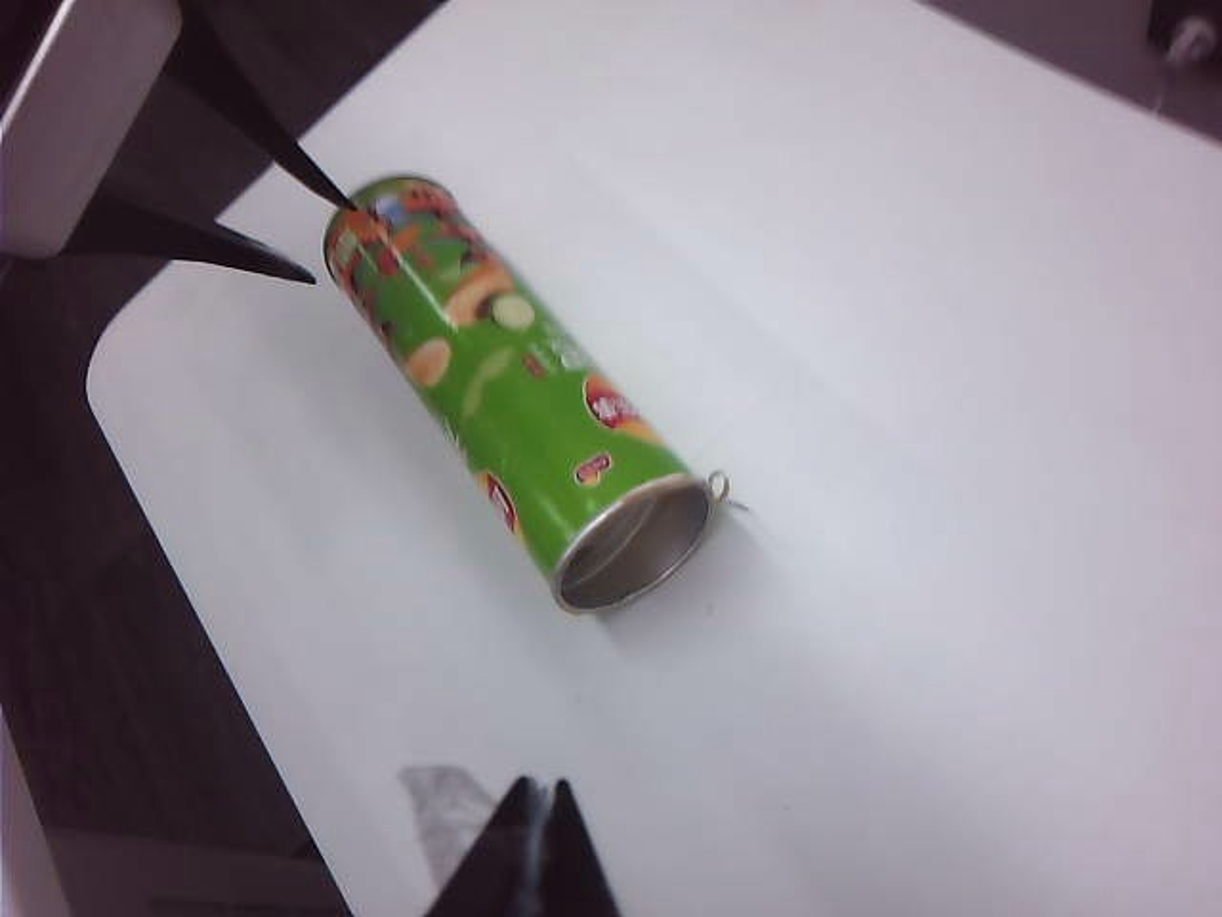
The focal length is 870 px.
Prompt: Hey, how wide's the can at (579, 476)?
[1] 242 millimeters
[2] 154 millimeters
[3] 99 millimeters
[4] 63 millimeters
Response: [4] 63 millimeters

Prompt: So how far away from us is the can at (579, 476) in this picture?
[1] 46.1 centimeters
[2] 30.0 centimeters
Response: [2] 30.0 centimeters

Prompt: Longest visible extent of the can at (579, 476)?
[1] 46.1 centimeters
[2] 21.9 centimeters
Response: [2] 21.9 centimeters

